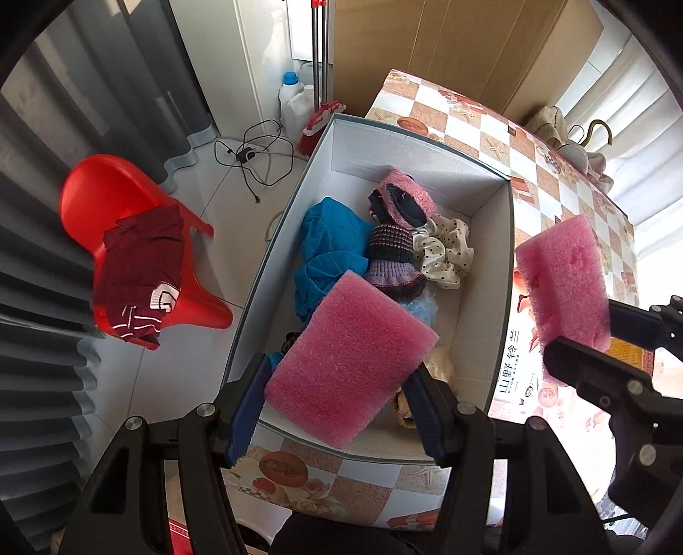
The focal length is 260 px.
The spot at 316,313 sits 10 centimetres from the camera.
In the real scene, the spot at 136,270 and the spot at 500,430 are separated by 72 centimetres, point to point.
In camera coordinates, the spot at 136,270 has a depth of 52 centimetres.
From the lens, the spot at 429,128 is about 35 centimetres away.
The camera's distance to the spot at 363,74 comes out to 67 centimetres.
